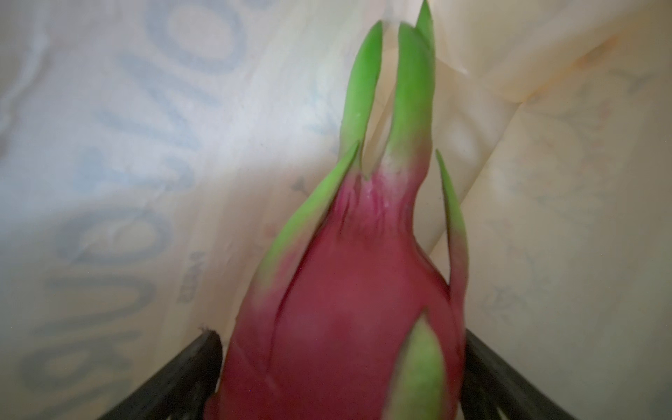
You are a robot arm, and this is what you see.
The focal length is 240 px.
1. From the camera, how far is the point at (178,85)? Answer in mm. No need to be exact. Format: JSON
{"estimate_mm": 71}
2. Does the gap between the lens and the point at (372,174) exceed 100mm? Format: JSON
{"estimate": false}
3. From where this photo was taken, how far away is the point at (140,382)? Answer in mm. No need to be exact. Format: JSON
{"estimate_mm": 138}
4. Estimate depth: the point at (199,89). Answer in mm. No need to be exact. Format: JSON
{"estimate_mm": 73}
5. distance from camera to the point at (193,50)? Answer in mm. No need to be exact. Format: JSON
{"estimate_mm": 71}
6. Camera distance of the point at (128,152)? Answer in mm. No need to be exact. Format: JSON
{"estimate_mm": 70}
7. Under 37mm from the camera, the point at (239,78)? Format: JSON
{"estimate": false}
